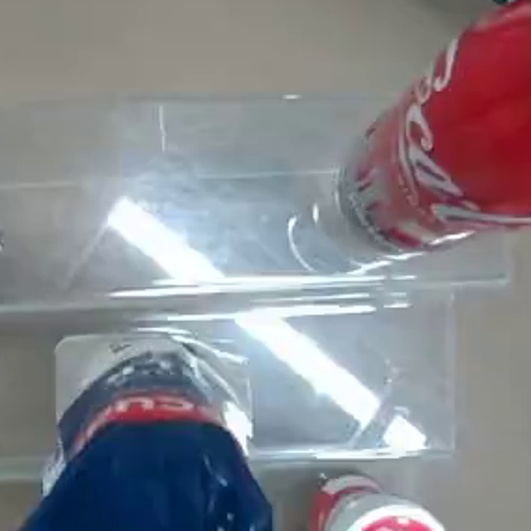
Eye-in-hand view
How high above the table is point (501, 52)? Its height is 27.7 cm.
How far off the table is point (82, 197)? Its height is 15.6 cm.
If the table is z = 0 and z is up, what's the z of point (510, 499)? It's 0.0 cm up.
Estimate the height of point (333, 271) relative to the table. It's 14.9 cm up.
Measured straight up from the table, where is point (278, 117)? Its height is 15.5 cm.
